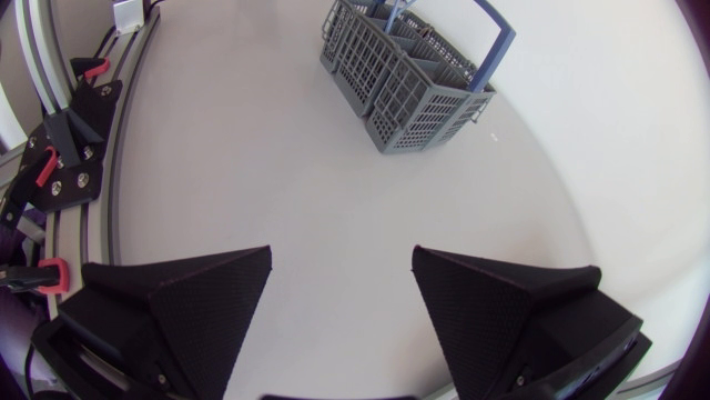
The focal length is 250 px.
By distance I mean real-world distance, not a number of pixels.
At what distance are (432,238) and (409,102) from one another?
15.1 centimetres

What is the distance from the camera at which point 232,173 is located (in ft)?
0.762

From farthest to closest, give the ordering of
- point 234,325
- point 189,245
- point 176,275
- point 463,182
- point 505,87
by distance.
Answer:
1. point 505,87
2. point 463,182
3. point 189,245
4. point 234,325
5. point 176,275

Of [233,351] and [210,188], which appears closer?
[233,351]

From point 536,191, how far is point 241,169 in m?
0.541

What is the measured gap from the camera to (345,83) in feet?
1.111

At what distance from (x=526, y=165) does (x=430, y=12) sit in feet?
2.335

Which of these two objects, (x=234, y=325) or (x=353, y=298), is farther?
(x=353, y=298)

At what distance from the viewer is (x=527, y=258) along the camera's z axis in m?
0.312

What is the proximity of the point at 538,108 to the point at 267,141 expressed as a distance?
2.379 feet

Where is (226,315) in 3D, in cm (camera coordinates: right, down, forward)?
(-3.7, 4.1, 6.6)

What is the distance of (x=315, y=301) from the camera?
7.83 inches

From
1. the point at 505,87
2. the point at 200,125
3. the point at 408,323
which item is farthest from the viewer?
the point at 505,87

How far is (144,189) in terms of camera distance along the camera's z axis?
0.624ft

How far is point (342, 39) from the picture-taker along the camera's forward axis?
315 millimetres

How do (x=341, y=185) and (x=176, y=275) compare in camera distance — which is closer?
(x=176, y=275)

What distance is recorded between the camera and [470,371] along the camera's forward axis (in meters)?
0.055

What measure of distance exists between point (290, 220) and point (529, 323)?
21.2 cm

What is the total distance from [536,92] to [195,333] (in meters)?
0.829

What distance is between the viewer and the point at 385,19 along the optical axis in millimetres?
345

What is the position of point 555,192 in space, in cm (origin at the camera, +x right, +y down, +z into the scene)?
(52.0, 1.4, 46.4)

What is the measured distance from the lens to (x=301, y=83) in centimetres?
33.1

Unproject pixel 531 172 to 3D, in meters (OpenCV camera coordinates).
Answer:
(0.419, -0.032, 0.452)
